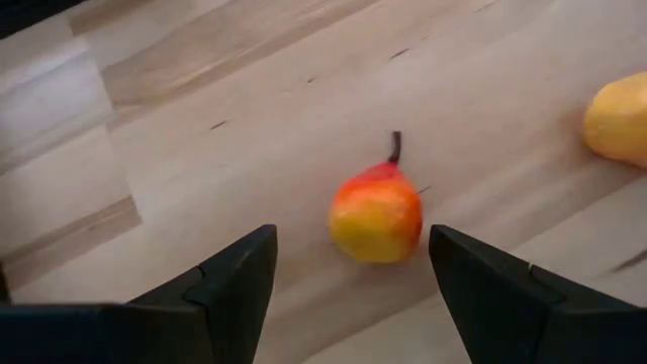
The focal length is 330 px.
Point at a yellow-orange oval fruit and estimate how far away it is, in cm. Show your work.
Location: (617, 112)
Endpoints: (615, 82), (615, 159)
Apparent size = 159 - 82 = 77 px
Actual size ≈ 2.6 cm
Distance = focal length × actual size / apparent size = 330 × 2.6 / 77 = 11.1 cm
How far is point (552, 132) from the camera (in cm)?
12.2
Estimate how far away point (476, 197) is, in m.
0.12
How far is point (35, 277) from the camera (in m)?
0.12
